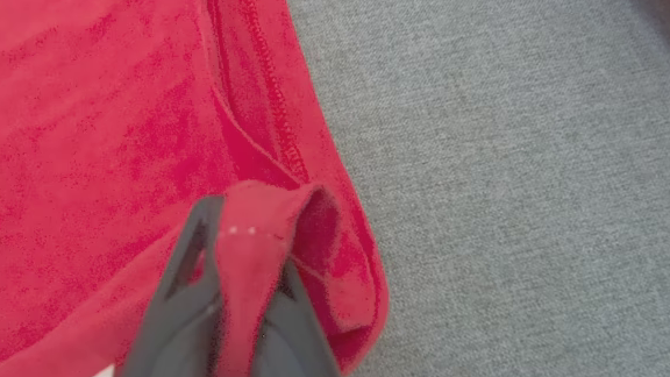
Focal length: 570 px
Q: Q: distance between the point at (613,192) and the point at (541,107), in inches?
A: 1.3 inches
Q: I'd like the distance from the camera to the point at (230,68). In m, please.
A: 0.185 metres
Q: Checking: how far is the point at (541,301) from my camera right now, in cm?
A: 16.6 centimetres
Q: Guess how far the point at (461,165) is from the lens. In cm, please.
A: 17.9 centimetres
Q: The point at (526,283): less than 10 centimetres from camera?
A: no
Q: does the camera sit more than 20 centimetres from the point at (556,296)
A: no
